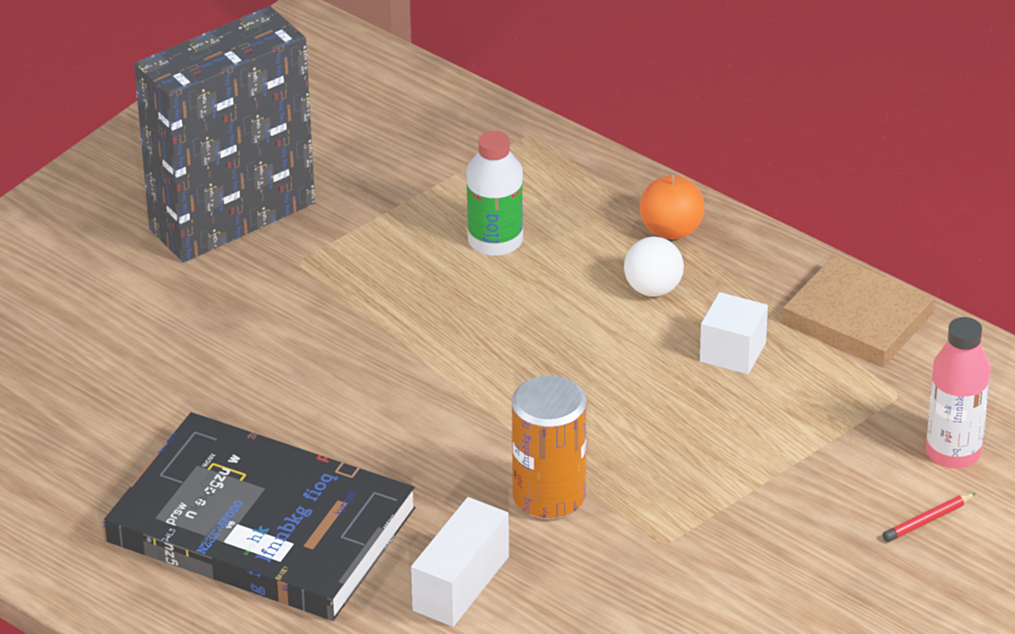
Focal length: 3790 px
Input: Range to the spot at [922, 149] in meters?
Output: 5.30
Input: Work out how far the ball at [653, 266] is from the camera's viewpoint. Answer in meters.
Output: 3.59
Input: Which is nearest the camera out of the spot at [894, 81] and the cube at [733, 333]?
Output: cube at [733, 333]
